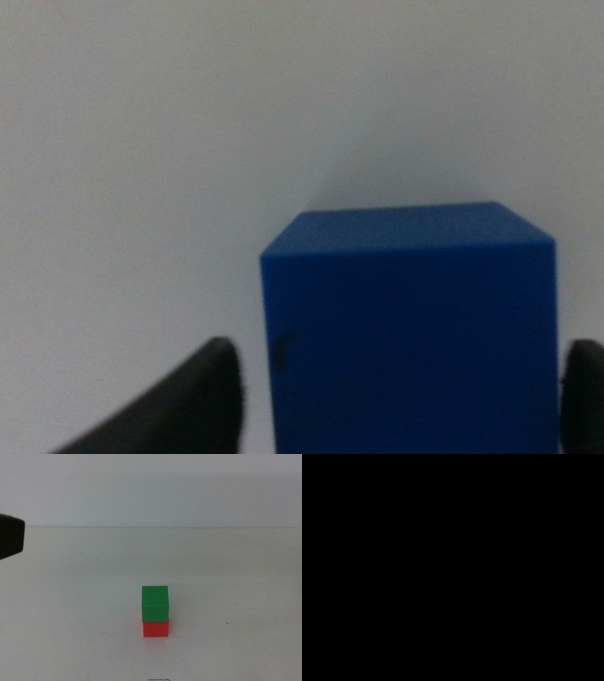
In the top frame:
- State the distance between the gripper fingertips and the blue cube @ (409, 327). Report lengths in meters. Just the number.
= 0.016
